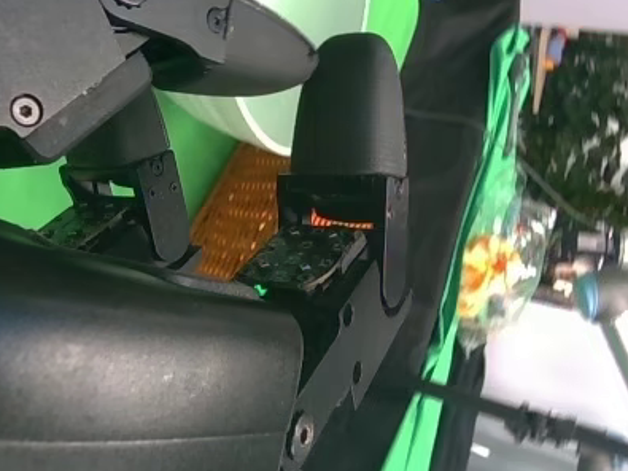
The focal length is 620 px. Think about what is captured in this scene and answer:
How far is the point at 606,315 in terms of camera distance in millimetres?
1451

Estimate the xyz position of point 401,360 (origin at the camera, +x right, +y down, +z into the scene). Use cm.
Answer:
(12.7, 18.0, 91.8)

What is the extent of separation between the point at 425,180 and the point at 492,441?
892 millimetres

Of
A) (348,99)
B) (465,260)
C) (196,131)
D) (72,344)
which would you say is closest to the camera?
(72,344)

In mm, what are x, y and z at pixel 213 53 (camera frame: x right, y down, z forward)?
(-20, -36, 119)

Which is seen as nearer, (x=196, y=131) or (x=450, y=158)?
(x=196, y=131)

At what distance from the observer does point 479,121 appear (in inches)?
42.44

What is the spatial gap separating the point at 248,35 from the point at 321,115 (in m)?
0.035

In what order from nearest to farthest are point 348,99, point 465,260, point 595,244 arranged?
point 348,99 → point 465,260 → point 595,244

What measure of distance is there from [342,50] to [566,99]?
15.006 ft

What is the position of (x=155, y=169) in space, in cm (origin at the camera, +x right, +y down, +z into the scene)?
(-4.2, -1.8, 16.3)

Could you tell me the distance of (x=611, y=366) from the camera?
1894mm

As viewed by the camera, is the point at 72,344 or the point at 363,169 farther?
the point at 363,169

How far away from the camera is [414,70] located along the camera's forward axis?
1156 millimetres

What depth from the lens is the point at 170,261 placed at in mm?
168

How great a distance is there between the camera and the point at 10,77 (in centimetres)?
8.9

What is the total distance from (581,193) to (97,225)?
4376 millimetres

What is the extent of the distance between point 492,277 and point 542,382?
106.3 cm

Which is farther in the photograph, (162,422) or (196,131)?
(196,131)

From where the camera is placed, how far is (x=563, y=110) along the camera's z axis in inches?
167.78

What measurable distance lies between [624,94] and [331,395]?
15.558 ft

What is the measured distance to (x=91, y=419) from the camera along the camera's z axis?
0.073 m

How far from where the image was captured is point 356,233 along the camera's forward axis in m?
0.146
